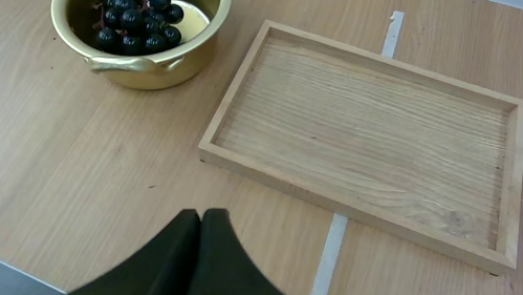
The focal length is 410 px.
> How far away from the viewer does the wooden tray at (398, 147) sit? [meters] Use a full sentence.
The camera sees the wooden tray at (398, 147) at a depth of 0.367 m.
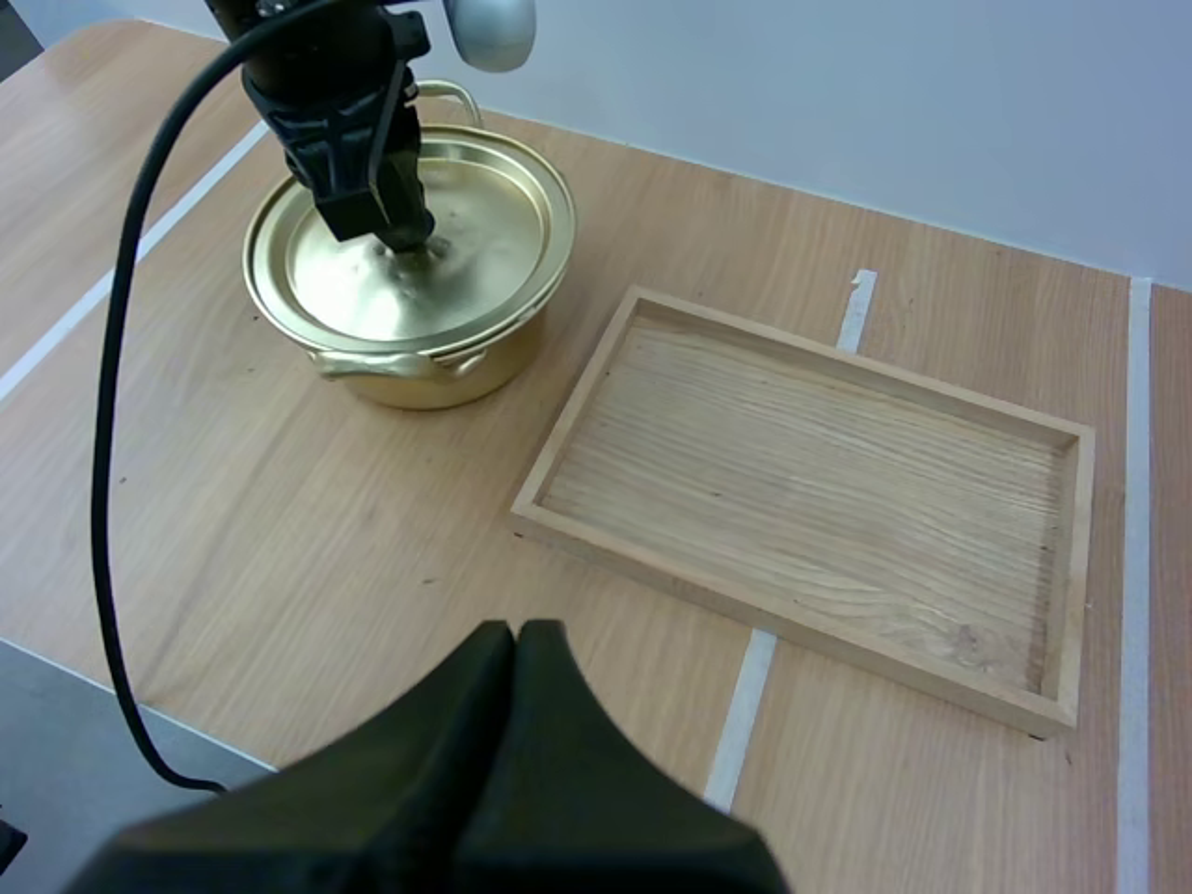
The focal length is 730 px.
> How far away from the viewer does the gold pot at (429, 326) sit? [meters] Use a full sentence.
The camera sees the gold pot at (429, 326) at a depth of 0.345 m.
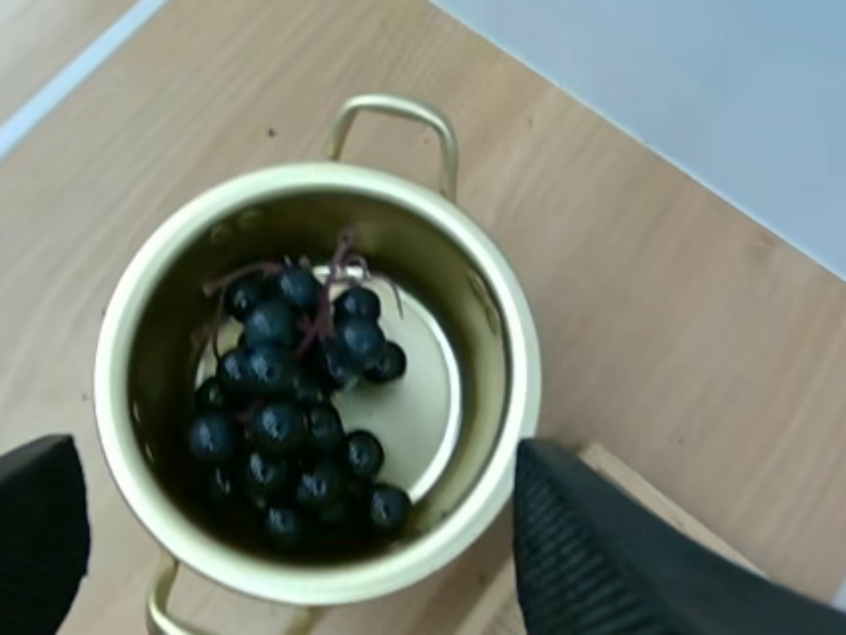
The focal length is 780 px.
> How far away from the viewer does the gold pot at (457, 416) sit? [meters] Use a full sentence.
The camera sees the gold pot at (457, 416) at a depth of 0.340 m.
